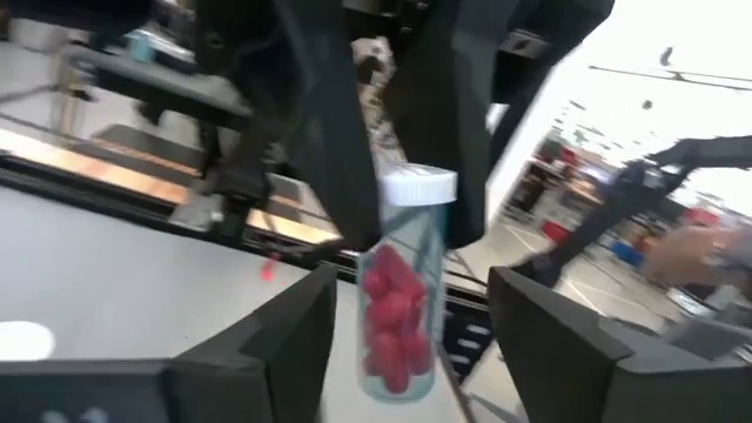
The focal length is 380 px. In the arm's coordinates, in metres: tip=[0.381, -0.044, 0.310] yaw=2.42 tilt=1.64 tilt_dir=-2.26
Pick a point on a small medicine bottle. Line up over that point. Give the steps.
Small medicine bottle: at (397, 317)
Where the gripper would land: (414, 281)
Error right in the image: about -0.001 m
Error up in the image: about -0.006 m
Image right, in the arm's axes = (cos(yaw), sin(yaw)) = (cos(2.42), sin(2.42)) = (-0.751, 0.661)
Image up, in the arm's axes = (-sin(yaw), cos(yaw)) = (-0.661, -0.751)
Move = error right * image right + error up * image up = -0.001 * (-0.751, 0.661) + (-0.006) * (-0.661, -0.751) = (0.005, 0.004) m
Target = tip + move = (0.381, -0.044) + (0.005, 0.004) = (0.386, -0.040) m
Distance to move = sqrt(0.005^2 + 0.004^2) = 0.006 m
Lined up before the move (within 0.02 m)? 0.006 < 0.02, so yes
